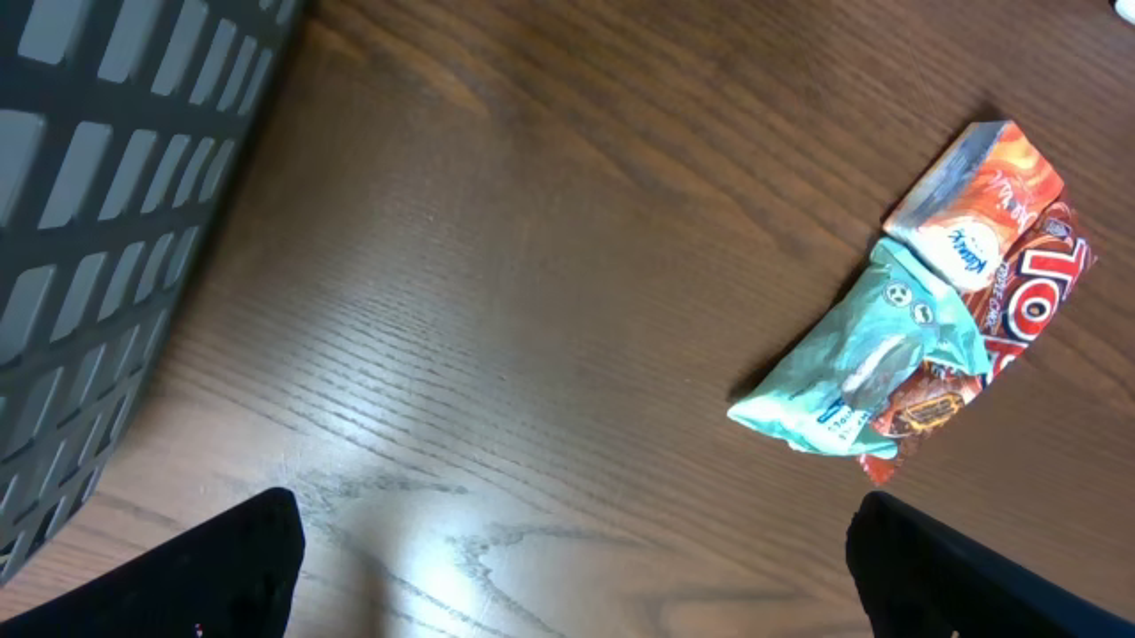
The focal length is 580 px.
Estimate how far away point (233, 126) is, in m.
0.235
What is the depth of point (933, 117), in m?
0.300
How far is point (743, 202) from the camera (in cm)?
29.7
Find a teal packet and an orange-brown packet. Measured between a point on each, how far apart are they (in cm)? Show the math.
Teal packet: pixel (859, 362), depth ≈ 28.3 cm
Orange-brown packet: pixel (1011, 224), depth ≈ 28.1 cm
Difference in the image plane ≈ 10.1 cm
Depth difference = 28.3 − 28.1 = 0.2 cm
Straight-line distance = √(difference in the image plane² + depth difference²) = √(10.1² + 0.2²) = 10.1 cm
